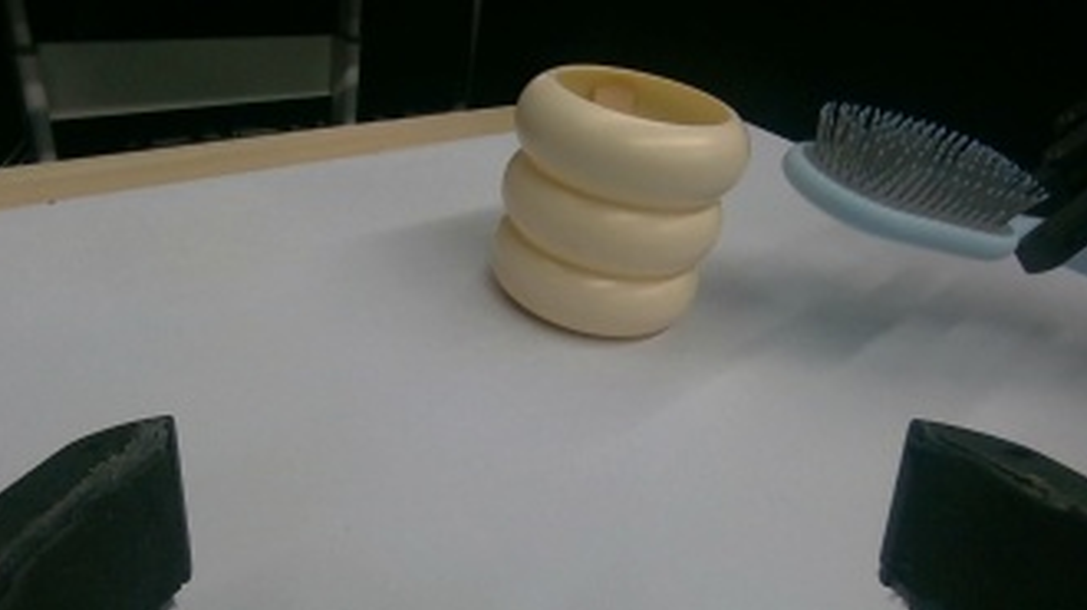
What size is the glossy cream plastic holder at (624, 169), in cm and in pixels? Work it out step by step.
Actual size ≈ 12.9 cm
Opposite edges: (567, 327), (651, 77)
Size in the image = √((651 - 567)² + (327 - 77)²) = 264 px
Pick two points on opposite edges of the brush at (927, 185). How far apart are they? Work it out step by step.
Actual size ≈ 10.5 cm
Opposite edges: (794, 149), (1023, 211)
Size in the image = √((1023 - 794)² + (211 - 149)²) = 237 px
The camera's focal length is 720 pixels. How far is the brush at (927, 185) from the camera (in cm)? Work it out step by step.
Depth = focal length × actual size / size in the image = 720 × 10.5 / 237 = 31.9 cm
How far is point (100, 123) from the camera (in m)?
1.553
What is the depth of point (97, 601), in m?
0.069
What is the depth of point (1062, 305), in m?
0.459
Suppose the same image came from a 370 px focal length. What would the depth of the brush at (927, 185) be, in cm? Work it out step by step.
Depth = focal length × actual size / size in the image = 370 × 10.5 / 237 = 16.4 cm
